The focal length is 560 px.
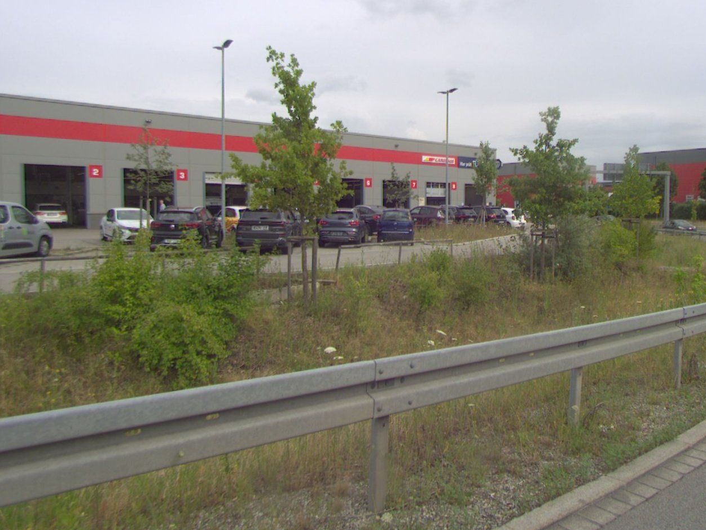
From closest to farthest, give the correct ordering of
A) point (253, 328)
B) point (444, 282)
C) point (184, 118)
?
point (253, 328)
point (444, 282)
point (184, 118)

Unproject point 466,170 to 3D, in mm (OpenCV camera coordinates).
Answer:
(10735, -8554, 51812)

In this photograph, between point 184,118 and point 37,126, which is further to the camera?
point 184,118

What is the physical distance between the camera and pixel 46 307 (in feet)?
36.6

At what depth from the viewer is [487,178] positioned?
33661 millimetres

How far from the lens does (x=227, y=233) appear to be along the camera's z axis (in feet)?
78.0

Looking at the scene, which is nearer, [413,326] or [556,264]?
[413,326]

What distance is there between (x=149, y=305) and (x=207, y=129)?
89.4 feet

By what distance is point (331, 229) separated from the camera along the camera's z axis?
2299cm

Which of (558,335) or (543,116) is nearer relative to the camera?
(558,335)

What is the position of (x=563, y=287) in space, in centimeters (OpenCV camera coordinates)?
(699, 73, 1811)

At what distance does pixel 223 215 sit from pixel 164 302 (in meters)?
13.1

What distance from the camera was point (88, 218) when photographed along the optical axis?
111ft

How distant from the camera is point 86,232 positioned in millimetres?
30245

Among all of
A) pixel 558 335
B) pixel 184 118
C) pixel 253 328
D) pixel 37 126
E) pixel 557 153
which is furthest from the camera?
pixel 184 118

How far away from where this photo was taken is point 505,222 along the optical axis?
3277 centimetres

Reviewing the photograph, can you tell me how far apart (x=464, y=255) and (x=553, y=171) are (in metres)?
4.18

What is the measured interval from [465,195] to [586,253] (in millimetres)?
37811

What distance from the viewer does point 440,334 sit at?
1464 centimetres

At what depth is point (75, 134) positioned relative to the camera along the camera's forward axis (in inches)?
1300

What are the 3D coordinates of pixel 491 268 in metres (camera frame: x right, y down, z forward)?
(4.65, 0.09, 18.53)

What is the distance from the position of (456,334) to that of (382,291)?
2.32 meters

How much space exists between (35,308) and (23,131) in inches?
975
